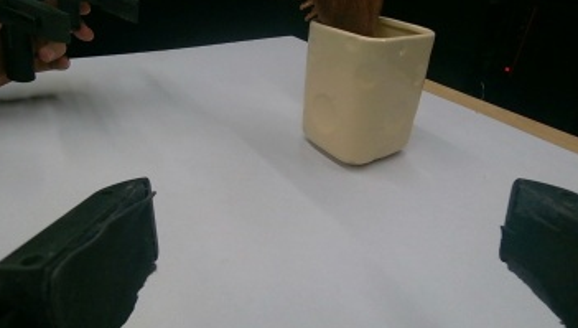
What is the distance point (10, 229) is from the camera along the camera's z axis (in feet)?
0.765

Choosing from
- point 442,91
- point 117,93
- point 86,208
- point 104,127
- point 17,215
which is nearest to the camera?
point 86,208

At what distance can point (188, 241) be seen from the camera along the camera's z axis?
23.1 centimetres

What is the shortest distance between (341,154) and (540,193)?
0.227m

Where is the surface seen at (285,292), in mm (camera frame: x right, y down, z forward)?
(-2, 72, 201)

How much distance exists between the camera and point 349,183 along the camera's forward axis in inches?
11.48

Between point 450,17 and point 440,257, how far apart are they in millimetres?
1525

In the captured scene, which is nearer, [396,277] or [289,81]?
[396,277]

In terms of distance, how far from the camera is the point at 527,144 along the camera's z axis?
37.0cm

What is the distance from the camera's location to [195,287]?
0.201 metres

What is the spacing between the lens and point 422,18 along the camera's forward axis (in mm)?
1555

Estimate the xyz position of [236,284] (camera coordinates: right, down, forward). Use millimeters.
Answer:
(-30, 69, 204)

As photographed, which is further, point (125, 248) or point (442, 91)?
point (442, 91)

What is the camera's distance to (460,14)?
1437mm

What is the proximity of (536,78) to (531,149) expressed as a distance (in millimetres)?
1575

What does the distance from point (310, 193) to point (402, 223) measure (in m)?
0.072

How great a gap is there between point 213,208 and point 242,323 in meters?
0.097

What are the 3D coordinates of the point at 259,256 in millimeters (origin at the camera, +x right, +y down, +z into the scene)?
(-18, 57, 223)

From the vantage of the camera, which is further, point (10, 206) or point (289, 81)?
point (289, 81)

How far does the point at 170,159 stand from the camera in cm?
31.2

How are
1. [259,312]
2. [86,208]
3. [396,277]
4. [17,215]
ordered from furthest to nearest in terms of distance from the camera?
[17,215]
[396,277]
[259,312]
[86,208]

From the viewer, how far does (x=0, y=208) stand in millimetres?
250

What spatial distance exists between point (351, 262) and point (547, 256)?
0.498 feet
